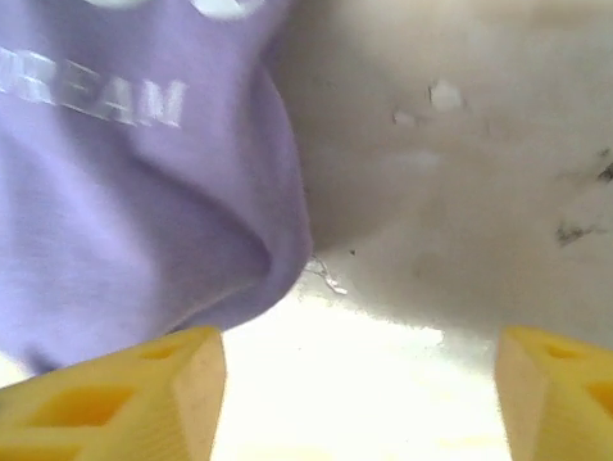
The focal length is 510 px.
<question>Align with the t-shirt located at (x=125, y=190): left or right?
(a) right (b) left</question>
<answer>b</answer>
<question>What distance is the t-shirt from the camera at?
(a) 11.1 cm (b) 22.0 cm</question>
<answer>a</answer>
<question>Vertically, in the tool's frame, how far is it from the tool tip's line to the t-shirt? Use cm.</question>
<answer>Up 1.8 cm</answer>
